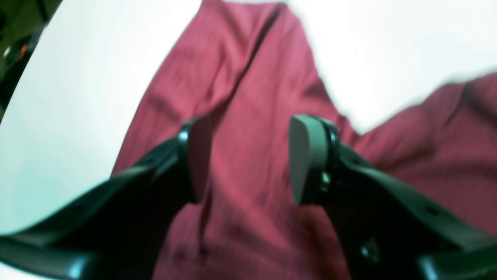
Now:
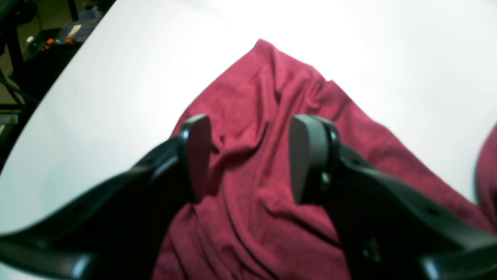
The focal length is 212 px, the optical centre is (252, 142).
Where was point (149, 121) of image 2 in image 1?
[111, 111]
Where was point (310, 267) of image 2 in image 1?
[292, 241]
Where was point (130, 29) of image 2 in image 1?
[83, 18]
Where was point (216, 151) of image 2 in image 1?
hidden
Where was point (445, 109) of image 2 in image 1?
[429, 49]
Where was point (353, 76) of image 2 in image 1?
[325, 29]
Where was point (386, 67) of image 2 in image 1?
[361, 13]
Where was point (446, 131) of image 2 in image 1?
[432, 73]
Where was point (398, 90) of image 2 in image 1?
[376, 36]
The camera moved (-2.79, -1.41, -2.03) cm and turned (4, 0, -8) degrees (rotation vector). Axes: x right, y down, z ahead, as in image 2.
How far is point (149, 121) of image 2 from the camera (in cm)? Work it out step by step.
Same point in image 1: (111, 111)
Lens distortion: small
Corrected for the turn = (111, 111) rotated by (-4, 0, 8) degrees = (117, 107)
Disparity in x = 117 - 149 = -32 px
Pixels from centre = 117 - 252 = -135 px
Depth = (focal length * move right - pixels from centre * move ahead) / disparity = (212 * (-2.79) - (-135) * (-2.03)) / (-32) = (-591.48 - 274.05) / (-32) = -865.53 / (-32) = 27.0 cm
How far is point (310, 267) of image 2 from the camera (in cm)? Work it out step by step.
Same point in image 1: (292, 241)
Lens distortion: small
Corrected for the turn = (292, 241) rotated by (-4, 0, 8) degrees = (278, 264)
Disparity in x = 278 - 310 = -32 px
Pixels from centre = 278 - 252 = 26 px
Depth = (focal length * move right - pixels from centre * move ahead) / disparity = (212 * (-2.79) - 26 * (-2.03)) / (-32) = (-591.48 - (-52.78)) / (-32) = -538.7 / (-32) = 16.8 cm
